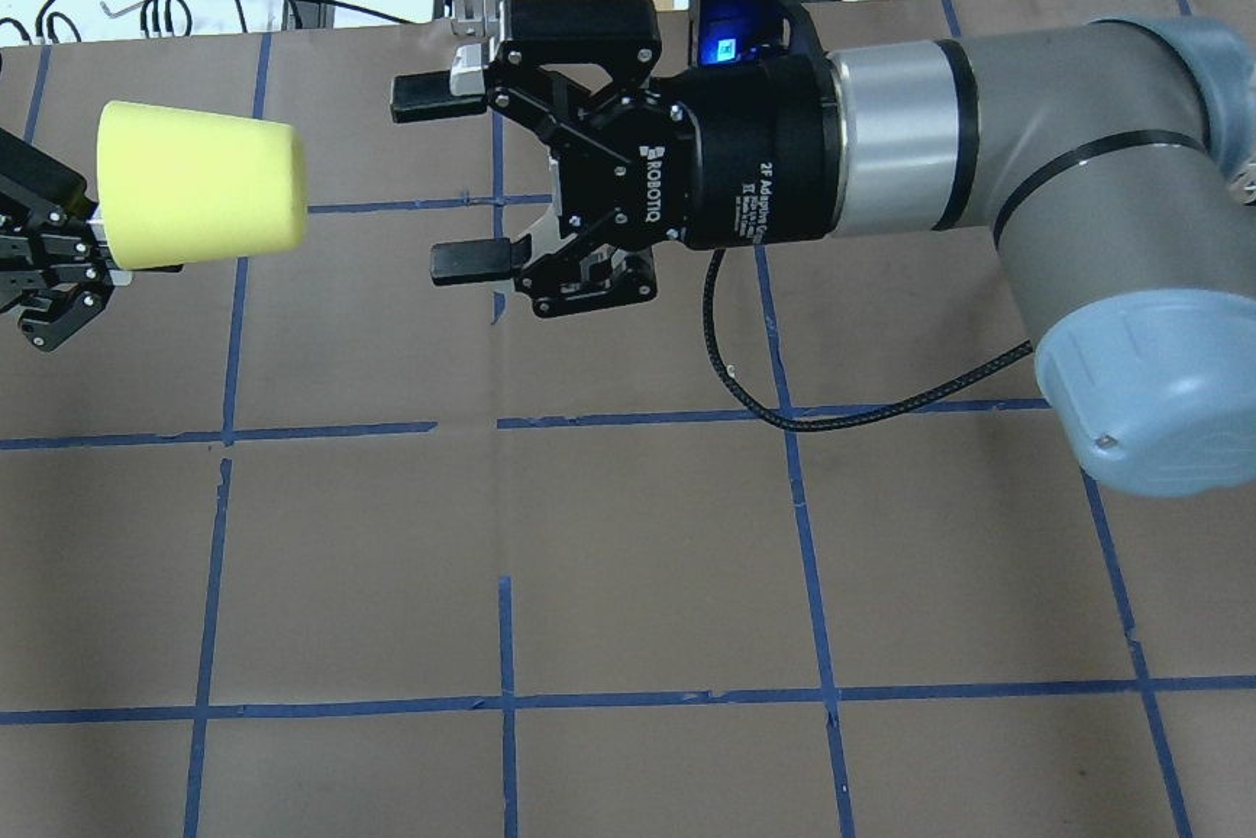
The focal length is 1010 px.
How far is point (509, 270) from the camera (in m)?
0.468
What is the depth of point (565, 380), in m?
0.899
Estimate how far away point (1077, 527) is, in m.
0.821
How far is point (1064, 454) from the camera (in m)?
0.840
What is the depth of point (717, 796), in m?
0.748
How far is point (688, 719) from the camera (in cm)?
77.0
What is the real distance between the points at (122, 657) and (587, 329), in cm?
48.5
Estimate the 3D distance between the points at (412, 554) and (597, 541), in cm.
15.4
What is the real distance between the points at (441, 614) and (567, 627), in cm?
10.2
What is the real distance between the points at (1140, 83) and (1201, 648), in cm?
58.7
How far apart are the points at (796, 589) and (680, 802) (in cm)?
19.1
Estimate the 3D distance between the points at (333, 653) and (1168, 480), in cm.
60.1
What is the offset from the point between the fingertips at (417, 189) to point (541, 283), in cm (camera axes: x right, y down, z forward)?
5.6, 3.7, 2.8
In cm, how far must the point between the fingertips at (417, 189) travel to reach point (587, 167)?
7.8
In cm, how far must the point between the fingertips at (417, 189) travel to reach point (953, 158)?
21.5
